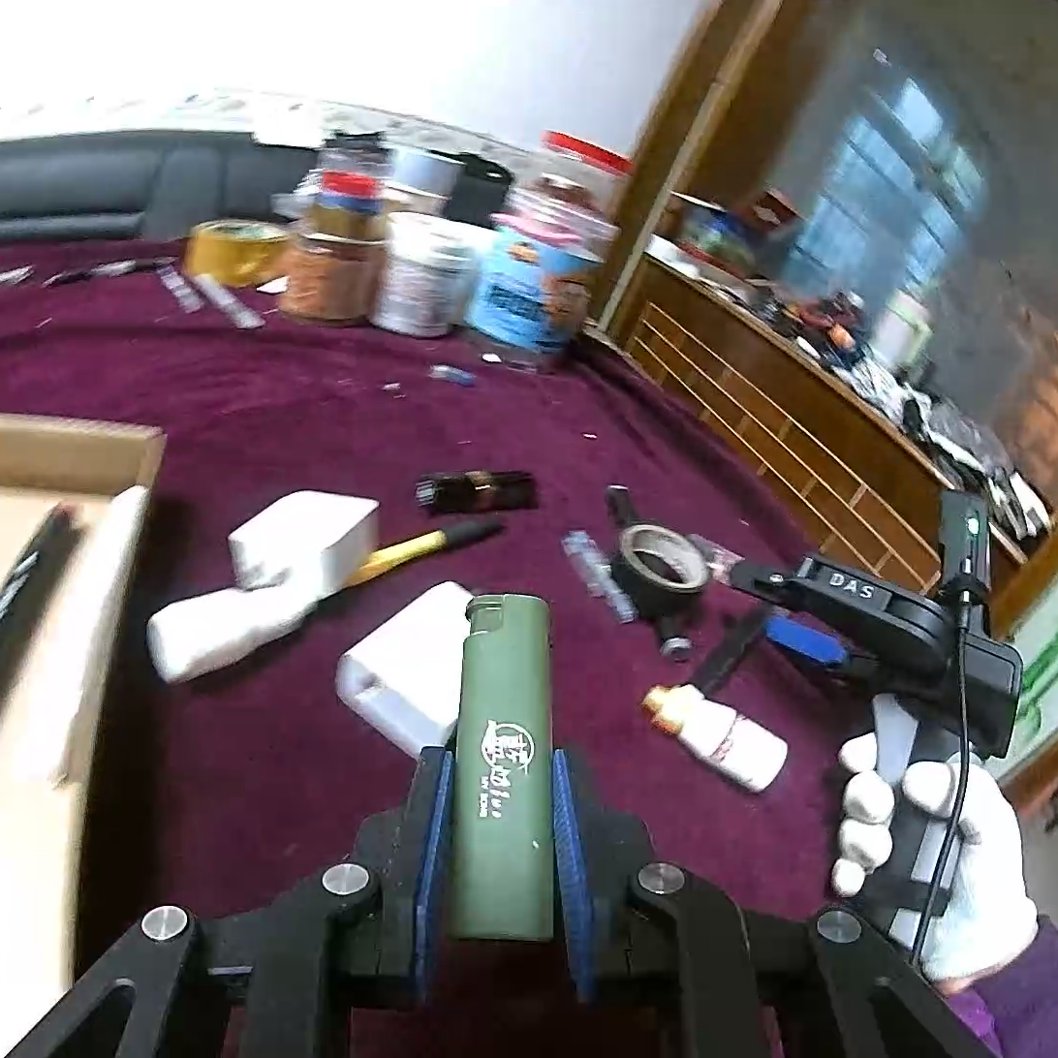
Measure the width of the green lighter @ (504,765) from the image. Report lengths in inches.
About 0.7 in across.
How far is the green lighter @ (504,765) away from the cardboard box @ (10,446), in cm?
Best guess: 26.1 cm.
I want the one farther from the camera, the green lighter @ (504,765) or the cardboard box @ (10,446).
The cardboard box sits farther back.
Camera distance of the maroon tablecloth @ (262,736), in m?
The depth is 0.195 m.
